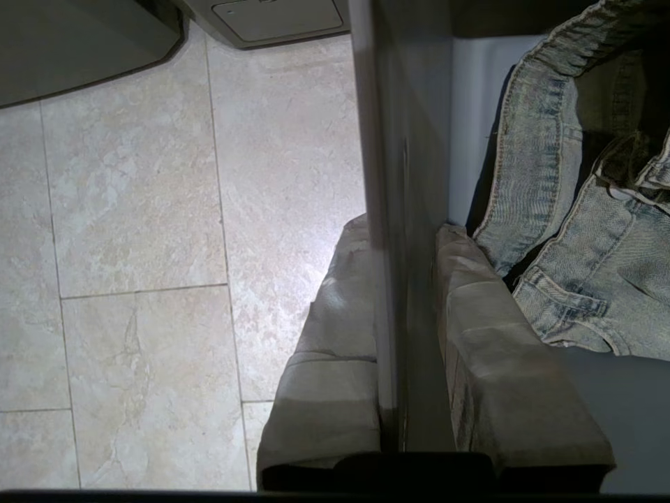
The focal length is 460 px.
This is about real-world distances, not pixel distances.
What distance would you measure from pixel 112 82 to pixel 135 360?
503 mm

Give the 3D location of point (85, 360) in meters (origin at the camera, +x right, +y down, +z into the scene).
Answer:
(-0.468, 0.206, 0.878)

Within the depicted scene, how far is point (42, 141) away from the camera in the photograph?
2.916ft

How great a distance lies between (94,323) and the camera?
871 millimetres

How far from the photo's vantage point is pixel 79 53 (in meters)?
0.72

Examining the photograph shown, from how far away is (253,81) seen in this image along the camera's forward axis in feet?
2.53

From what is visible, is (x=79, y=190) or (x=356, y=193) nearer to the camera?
(x=356, y=193)

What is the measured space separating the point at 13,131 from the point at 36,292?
0.31 meters

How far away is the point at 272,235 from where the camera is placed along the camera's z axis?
0.78 meters

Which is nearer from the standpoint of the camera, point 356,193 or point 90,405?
point 356,193

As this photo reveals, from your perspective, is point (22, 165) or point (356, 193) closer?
point (356, 193)

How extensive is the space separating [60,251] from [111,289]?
0.425 feet

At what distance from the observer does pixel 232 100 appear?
2.579 feet

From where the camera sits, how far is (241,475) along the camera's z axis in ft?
2.62

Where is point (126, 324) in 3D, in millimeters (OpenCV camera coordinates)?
(-381, 134, 854)

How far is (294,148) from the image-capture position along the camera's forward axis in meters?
0.76

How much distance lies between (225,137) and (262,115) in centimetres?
7.5

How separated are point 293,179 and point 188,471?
0.56m

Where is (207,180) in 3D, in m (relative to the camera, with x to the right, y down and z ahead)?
(-0.221, -0.124, 0.806)

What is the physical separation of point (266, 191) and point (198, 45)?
0.28 metres

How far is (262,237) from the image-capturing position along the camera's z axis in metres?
0.78
